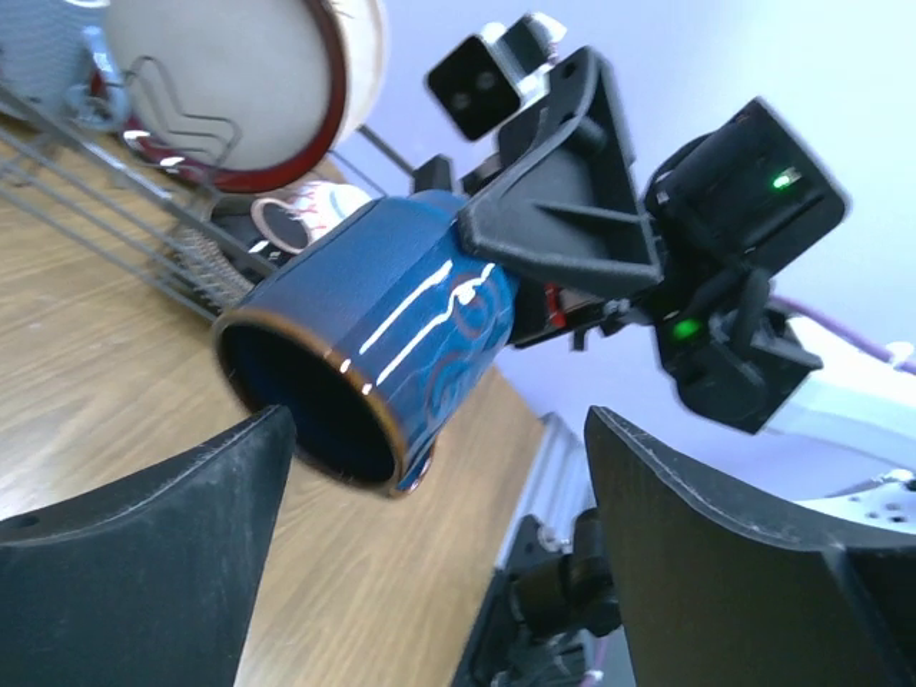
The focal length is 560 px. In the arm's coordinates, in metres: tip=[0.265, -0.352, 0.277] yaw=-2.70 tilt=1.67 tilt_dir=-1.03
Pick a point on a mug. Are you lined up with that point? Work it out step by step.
Mug: pixel (369, 337)
Where the gripper would land if lowered straight down: (435, 422)
Offset right in the picture ≈ -0.031 m
Offset up in the picture ≈ 0.000 m
Picture right, in the arm's axes = (cos(yaw), sin(yaw)) = (cos(-2.70), sin(-2.70)) = (-0.904, -0.427)
Picture up, in the arm's axes = (-sin(yaw), cos(yaw)) = (0.427, -0.904)
Move = offset right * picture right + offset up * picture up = -0.031 * (-0.904, -0.427) + 0.000 * (0.427, -0.904) = (0.028, 0.013) m
New position = tip + move = (0.265, -0.352) + (0.028, 0.013) = (0.293, -0.339) m
Length of the move = sqrt(0.028^2 + 0.013^2) = 0.031 m
Lined up (within 0.02 m)? 0.031 >= 0.02, so no
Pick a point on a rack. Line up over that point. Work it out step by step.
Rack: pixel (140, 213)
Where the gripper would land if lowered straight down: (435, 422)
Offset right in the picture ≈ -0.103 m
Offset up in the picture ≈ 0.295 m
Picture right, in the arm's axes = (cos(yaw), sin(yaw)) = (cos(-2.70), sin(-2.70)) = (-0.904, -0.427)
Picture up, in the arm's axes = (-sin(yaw), cos(yaw)) = (0.427, -0.904)
Move = offset right * picture right + offset up * picture up = -0.103 * (-0.904, -0.427) + 0.295 * (0.427, -0.904) = (0.219, -0.223) m
New position = tip + move = (0.265, -0.352) + (0.219, -0.223) = (0.484, -0.575) m
Length of the move = sqrt(0.219^2 + (-0.223)^2) = 0.313 m
Lined up before moving (within 0.02 m)? 0.313 >= 0.02, so no
